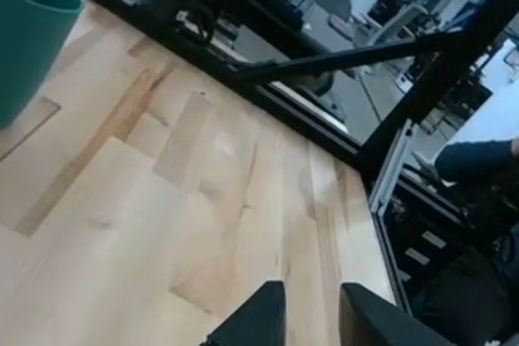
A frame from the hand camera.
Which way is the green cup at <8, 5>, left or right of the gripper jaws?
left

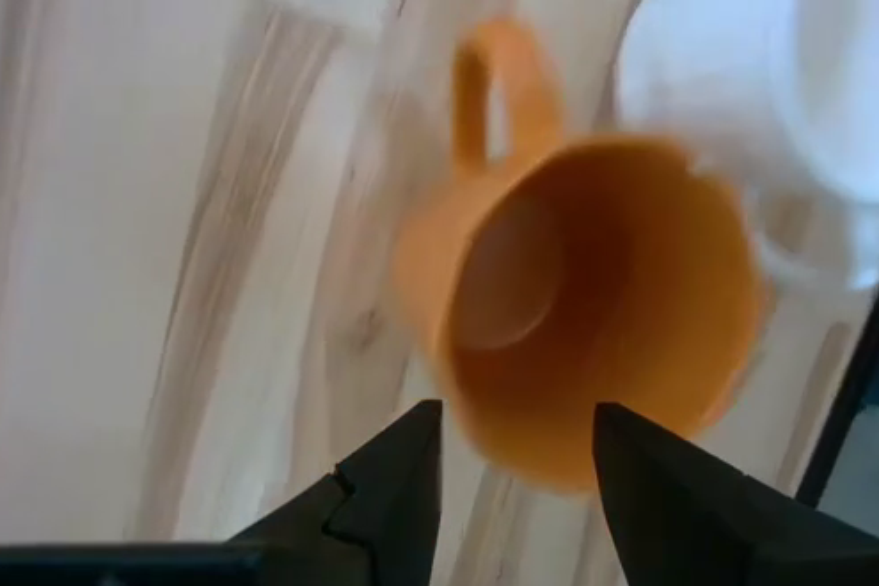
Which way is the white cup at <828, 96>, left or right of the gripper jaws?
right

